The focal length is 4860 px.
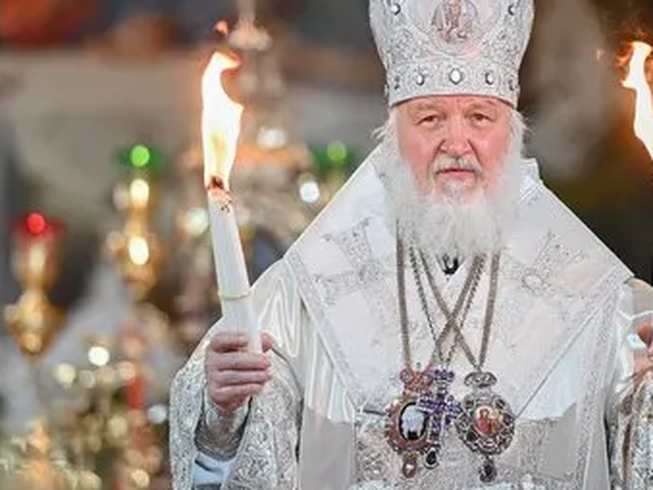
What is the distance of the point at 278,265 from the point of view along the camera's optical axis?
9928mm

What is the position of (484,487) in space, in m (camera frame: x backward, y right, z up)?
(-9.44, 0.31, -0.47)

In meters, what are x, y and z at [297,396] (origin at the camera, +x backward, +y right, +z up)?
(-9.62, -0.06, -0.30)

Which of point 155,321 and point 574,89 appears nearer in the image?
point 155,321

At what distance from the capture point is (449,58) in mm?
9638

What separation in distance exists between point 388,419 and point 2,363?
11.4 metres

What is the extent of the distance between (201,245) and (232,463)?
7.34 m

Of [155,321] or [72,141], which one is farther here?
[72,141]

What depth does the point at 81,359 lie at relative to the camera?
18.0m

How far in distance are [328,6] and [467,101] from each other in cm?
1355

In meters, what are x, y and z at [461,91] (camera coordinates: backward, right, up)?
(-9.59, 0.27, 0.30)

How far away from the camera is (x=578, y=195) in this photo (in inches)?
859

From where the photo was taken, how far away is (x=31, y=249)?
16.6m

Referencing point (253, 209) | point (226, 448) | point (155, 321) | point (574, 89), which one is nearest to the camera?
point (226, 448)

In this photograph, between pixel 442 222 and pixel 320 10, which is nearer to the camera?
pixel 442 222

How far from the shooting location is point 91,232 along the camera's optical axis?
2281 cm

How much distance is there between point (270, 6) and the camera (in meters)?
22.9

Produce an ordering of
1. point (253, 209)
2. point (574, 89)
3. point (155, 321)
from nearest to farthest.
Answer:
point (253, 209), point (155, 321), point (574, 89)

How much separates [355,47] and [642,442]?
1378 centimetres

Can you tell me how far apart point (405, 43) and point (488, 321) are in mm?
581

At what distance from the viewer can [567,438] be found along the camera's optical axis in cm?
948

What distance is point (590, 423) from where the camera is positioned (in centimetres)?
953

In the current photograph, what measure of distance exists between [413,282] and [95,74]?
1332cm
